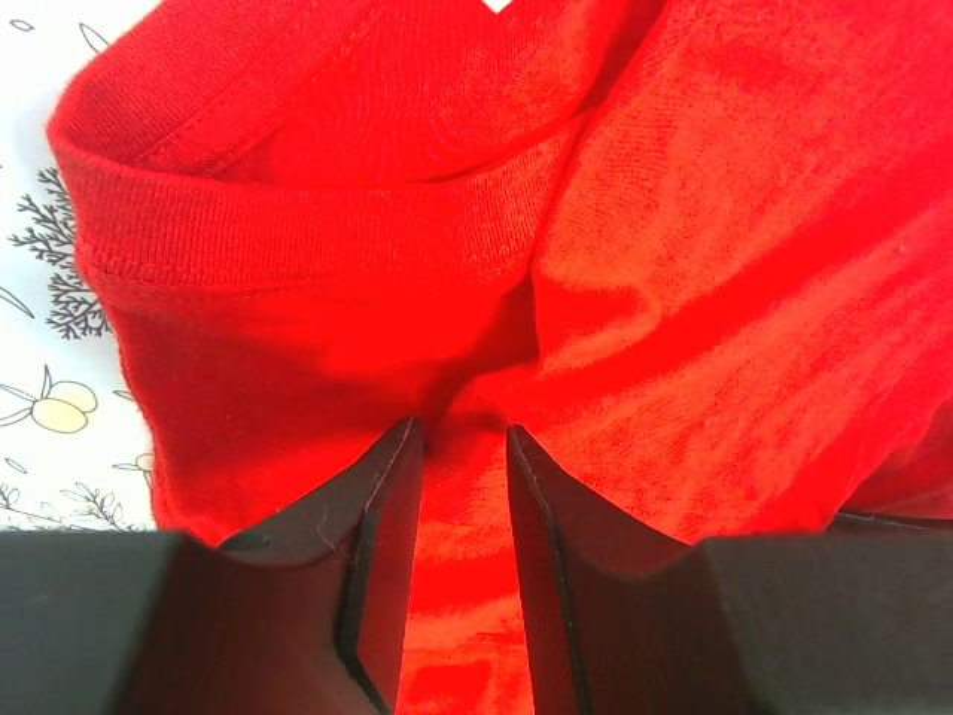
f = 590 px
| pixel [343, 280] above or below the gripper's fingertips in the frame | Above |
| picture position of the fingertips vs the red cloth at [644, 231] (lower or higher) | Lower |
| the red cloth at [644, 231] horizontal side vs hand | Right |
